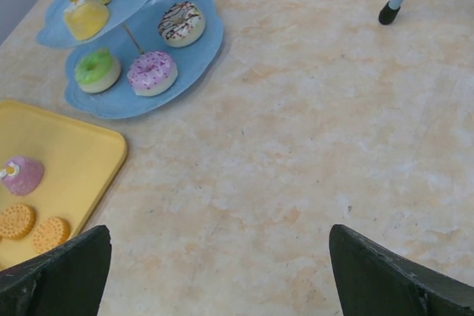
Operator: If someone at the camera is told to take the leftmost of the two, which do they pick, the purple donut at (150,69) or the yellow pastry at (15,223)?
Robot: the yellow pastry
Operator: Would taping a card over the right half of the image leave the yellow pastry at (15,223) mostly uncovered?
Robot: yes
